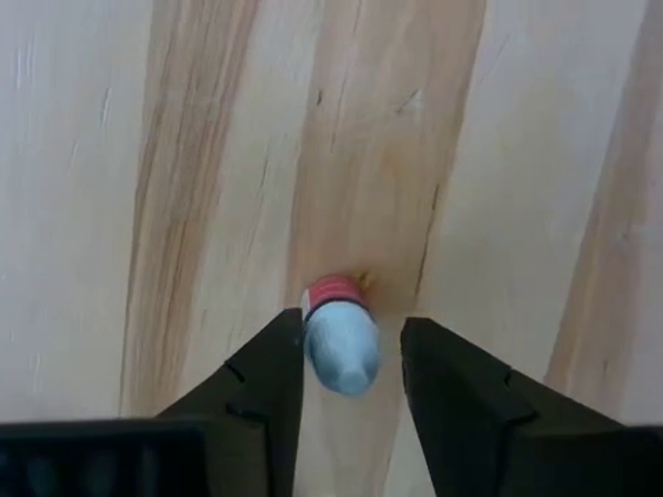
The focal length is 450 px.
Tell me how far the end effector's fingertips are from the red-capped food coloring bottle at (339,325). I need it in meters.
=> 0.009 m.
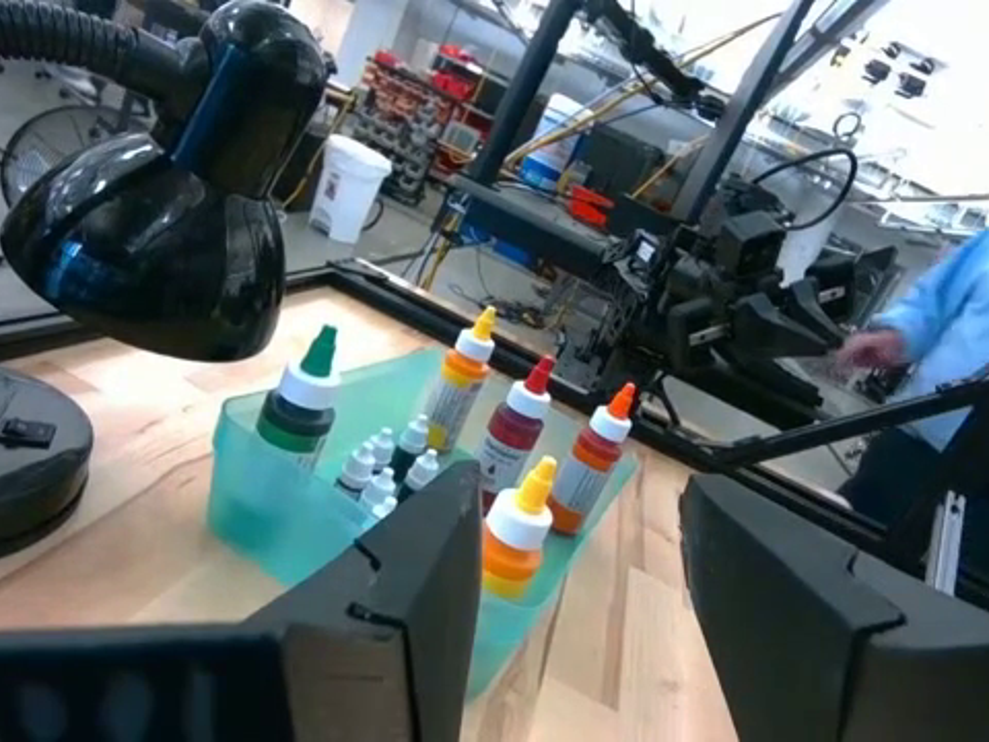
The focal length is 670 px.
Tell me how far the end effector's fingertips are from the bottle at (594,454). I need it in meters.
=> 0.359 m.
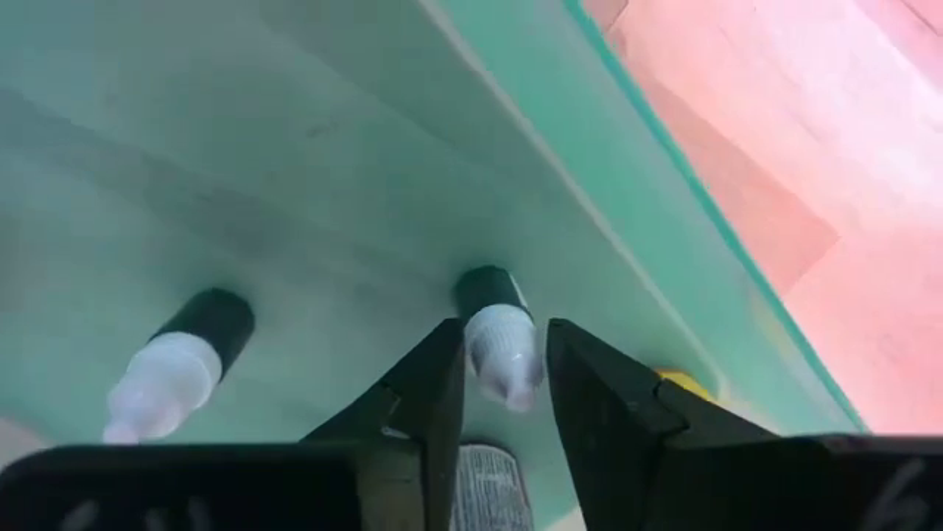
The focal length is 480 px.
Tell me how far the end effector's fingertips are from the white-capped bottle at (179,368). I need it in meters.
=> 0.073 m.
